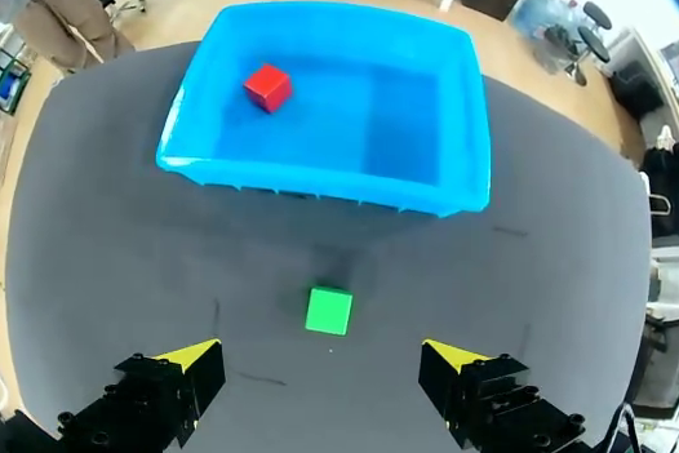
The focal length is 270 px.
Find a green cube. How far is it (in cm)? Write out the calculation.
Position in the image: (329, 305)
Edges: (325, 332), (332, 289)
Size in pixels = √((332 - 325)² + (332 - 289)²) = 44 px
True size ≈ 3.2 cm
Depth = focal length × true size / size in pixels = 270 × 3.2 / 44 = 19.6 cm
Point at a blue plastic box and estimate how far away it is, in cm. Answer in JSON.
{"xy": [381, 123], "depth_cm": 22.4}
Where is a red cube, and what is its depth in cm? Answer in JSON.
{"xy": [270, 84], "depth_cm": 19.5}
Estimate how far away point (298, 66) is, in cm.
22.4
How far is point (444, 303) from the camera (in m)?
0.219
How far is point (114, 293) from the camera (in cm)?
21.4
